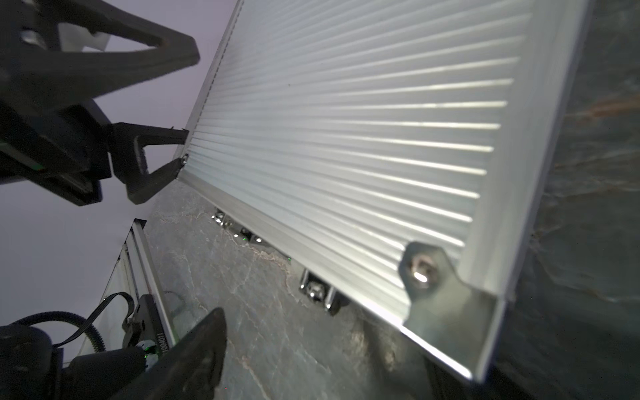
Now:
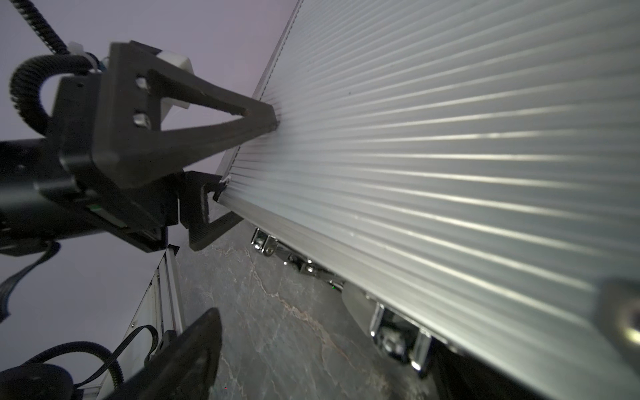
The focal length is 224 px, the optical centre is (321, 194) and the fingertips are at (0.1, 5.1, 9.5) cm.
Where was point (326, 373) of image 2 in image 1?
[290, 295]
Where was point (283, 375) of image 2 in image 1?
[255, 305]
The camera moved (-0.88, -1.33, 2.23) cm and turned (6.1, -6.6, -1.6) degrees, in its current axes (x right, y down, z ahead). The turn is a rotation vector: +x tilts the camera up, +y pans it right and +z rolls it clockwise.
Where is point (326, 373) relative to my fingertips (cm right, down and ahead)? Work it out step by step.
In image 1: (290, 295)
Lens distortion: small
With the camera's turn undone = (290, 295) rotated by (-6.1, 6.6, 1.6) degrees = (312, 323)
Shift in y = 323 - 373 = -50 px
Pixels from centre = 323 - 194 = 129 px
Depth = (focal length · move down - pixels from centre · move ahead) / shift = (224 · (-1.33) - 129 · 2.23) / (-50) = (-297.92 - 287.67) / (-50) = -585.59 / (-50) = 11.7 cm
Right of the camera ≈ 0.2 cm
Down from the camera ≈ 8.7 cm
Offset = (right, down, depth) - fingertips = (0.2, 8.7, 11.7) - (0.1, 5.1, 9.5) = (0.1, 3.6, 2.2) cm
If I closed now, would that point be between the fingertips? no
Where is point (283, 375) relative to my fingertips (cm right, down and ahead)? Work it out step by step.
In image 1: (255, 305)
Lens distortion: small
With the camera's turn undone = (255, 305) rotated by (-6.1, 6.6, 1.6) degrees = (276, 331)
Shift in y = 331 - 375 = -44 px
Pixels from centre = 331 - 194 = 137 px
Depth = (focal length · move down - pixels from centre · move ahead) / shift = (224 · (-1.33) - 137 · 2.23) / (-44) = (-297.92 - 305.51) / (-44) = -603.43 / (-44) = 13.7 cm
Right of the camera ≈ -2.3 cm
Down from the camera ≈ 10.4 cm
Offset = (right, down, depth) - fingertips = (-2.3, 10.4, 13.7) - (0.1, 5.1, 9.5) = (-2.4, 5.3, 4.2) cm
If I closed now, would that point be between the fingertips? no
